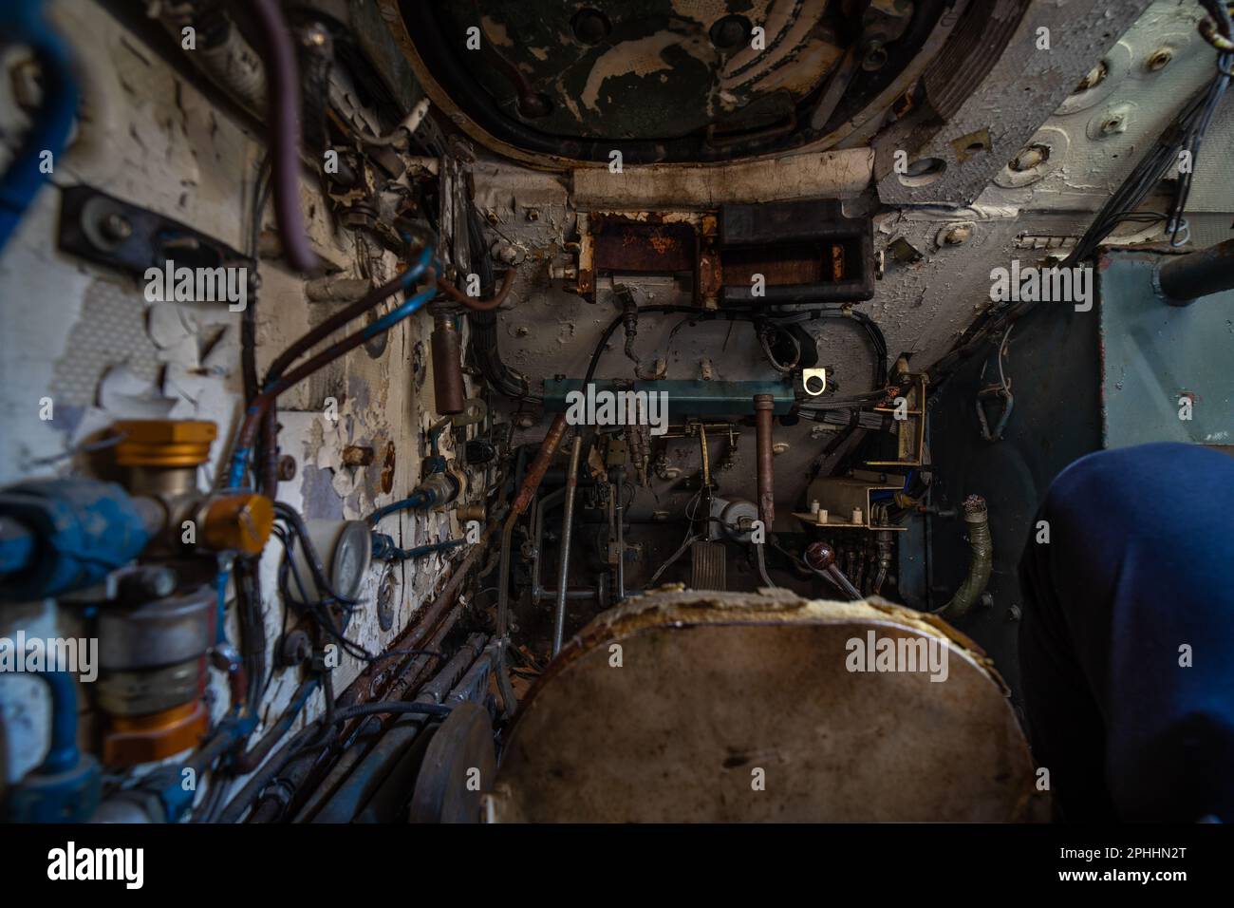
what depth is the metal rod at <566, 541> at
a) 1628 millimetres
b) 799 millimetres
b
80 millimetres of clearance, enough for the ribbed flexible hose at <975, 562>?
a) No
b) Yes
b
